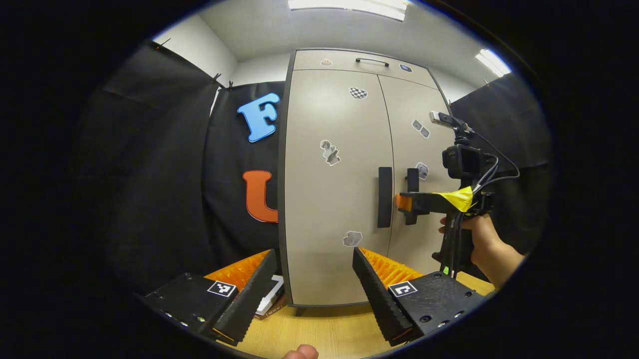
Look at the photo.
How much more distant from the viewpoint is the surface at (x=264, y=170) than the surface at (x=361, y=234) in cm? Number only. 44.8
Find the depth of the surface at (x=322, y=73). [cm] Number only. 33.9
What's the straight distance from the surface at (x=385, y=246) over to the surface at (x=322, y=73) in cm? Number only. 53.3
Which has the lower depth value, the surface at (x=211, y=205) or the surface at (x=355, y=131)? surface at (x=355, y=131)
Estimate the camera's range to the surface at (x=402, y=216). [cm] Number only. 33.0
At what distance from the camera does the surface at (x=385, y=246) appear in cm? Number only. 33.1
